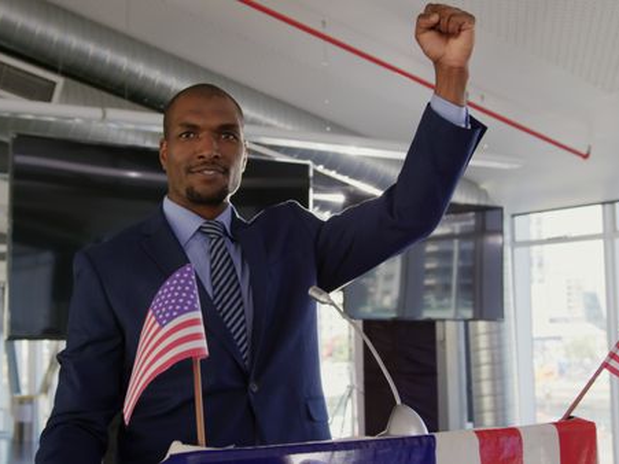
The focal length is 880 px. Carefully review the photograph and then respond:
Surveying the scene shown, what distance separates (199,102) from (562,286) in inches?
344

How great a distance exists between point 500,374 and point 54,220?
18.1 ft

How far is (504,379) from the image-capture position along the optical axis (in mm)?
9156

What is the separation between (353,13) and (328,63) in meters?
1.11

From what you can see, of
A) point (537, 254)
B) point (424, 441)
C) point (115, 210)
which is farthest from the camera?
point (537, 254)

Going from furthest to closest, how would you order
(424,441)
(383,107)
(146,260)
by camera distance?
(383,107) → (146,260) → (424,441)

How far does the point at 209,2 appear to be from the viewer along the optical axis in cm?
572

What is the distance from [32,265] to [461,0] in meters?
2.82

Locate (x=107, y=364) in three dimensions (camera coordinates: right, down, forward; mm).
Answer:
(-366, 241, 1587)

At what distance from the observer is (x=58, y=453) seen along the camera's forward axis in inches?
56.7

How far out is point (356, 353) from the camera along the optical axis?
8156 millimetres

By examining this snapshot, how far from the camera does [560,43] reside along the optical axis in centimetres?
537

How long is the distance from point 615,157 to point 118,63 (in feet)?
14.0

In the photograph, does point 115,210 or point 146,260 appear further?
point 115,210

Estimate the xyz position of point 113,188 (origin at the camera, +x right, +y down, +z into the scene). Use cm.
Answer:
(-118, -26, 524)

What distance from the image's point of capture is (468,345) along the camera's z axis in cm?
903

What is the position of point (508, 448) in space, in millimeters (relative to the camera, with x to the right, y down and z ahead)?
(315, 343, 1417)

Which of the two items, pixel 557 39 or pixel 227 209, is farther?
pixel 557 39

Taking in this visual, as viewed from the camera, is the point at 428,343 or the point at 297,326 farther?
the point at 428,343

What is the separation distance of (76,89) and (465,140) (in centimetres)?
518

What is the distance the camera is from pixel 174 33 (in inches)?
249

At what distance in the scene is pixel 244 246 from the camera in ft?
5.54

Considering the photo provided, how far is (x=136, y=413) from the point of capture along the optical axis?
5.17ft
